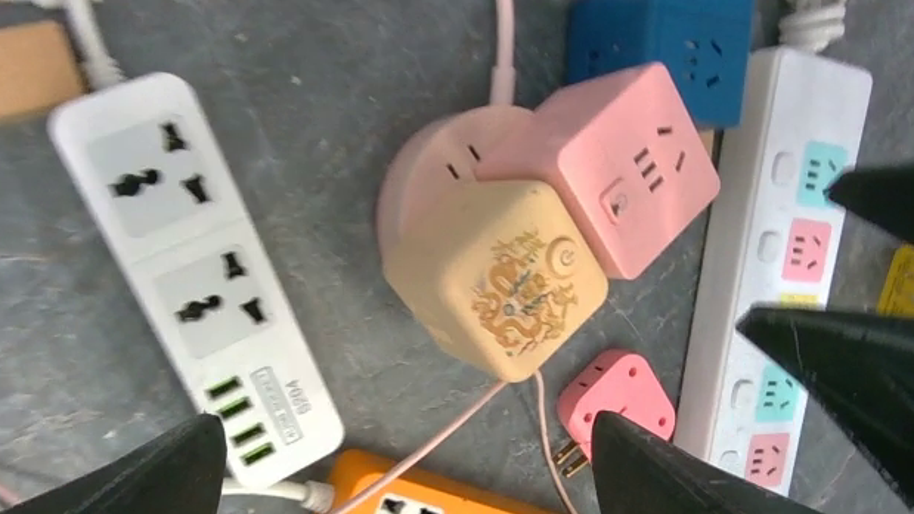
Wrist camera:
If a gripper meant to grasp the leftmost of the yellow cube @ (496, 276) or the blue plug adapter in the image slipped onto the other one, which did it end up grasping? The blue plug adapter
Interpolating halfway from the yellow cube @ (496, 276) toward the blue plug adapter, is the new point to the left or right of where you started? Right
